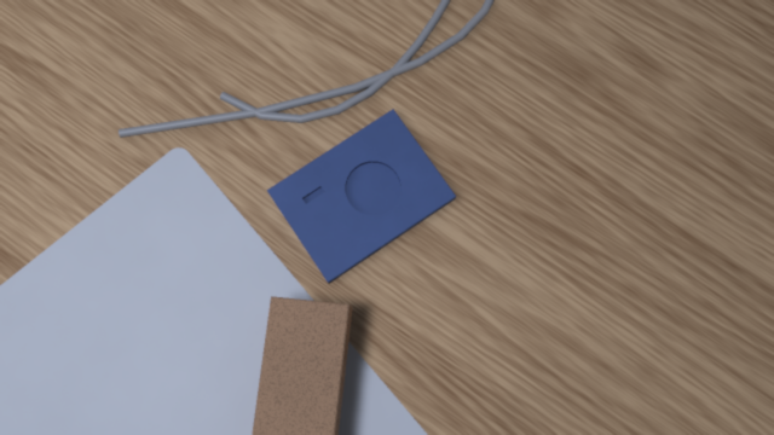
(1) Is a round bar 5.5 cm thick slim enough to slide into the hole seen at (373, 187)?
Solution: no
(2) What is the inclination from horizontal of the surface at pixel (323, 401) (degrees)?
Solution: 0°
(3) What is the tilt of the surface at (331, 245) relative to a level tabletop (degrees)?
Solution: 0°
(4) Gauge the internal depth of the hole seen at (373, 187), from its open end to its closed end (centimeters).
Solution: 0.4 cm
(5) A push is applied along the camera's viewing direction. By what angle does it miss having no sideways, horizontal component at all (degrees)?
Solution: 11°
